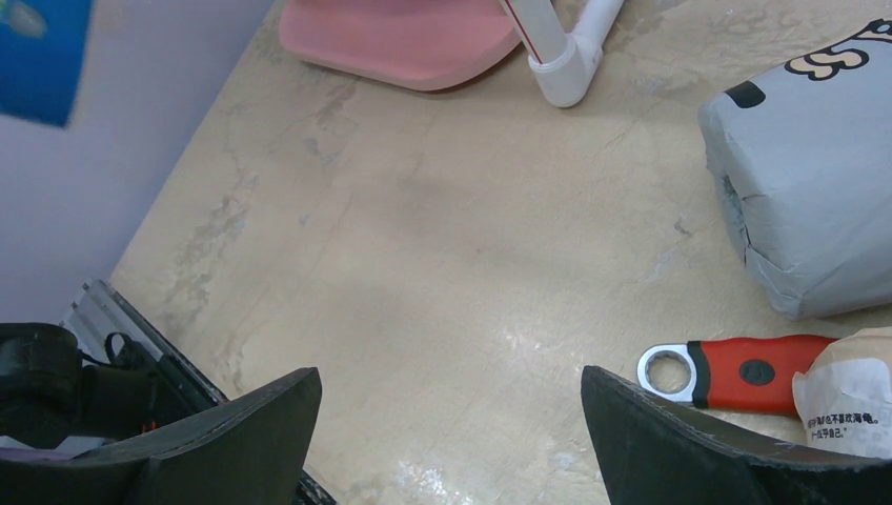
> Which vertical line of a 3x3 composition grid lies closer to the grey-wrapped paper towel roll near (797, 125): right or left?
right
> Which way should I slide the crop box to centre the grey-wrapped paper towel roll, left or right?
right
